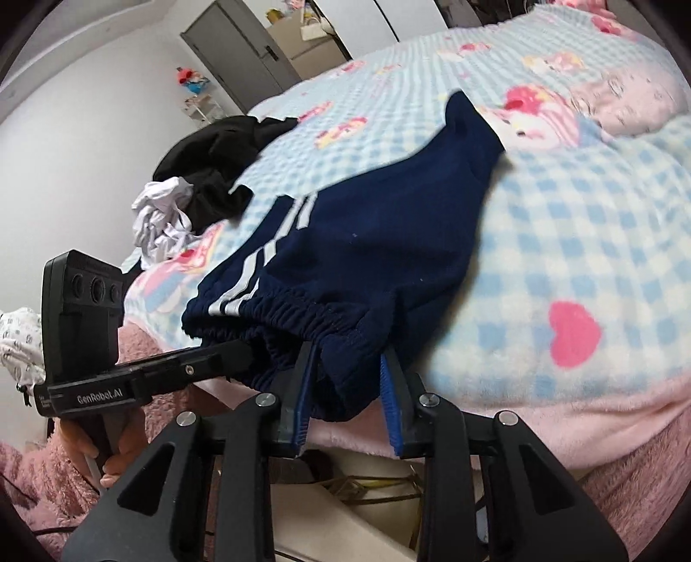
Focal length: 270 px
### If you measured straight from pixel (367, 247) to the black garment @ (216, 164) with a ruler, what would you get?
Approximately 62.4 centimeters.

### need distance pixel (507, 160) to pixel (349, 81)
It's about 90.6 centimeters.

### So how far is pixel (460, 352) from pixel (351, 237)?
roughly 10.2 centimeters

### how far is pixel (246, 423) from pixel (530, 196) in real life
Roughly 21.1 centimeters in a straight line.

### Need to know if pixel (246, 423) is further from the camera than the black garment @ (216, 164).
No

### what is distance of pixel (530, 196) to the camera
15.2 centimeters, roughly.

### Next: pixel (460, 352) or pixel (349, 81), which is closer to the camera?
It looks like pixel (460, 352) is nearer.

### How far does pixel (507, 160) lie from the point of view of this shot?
That's 18.5 centimeters.

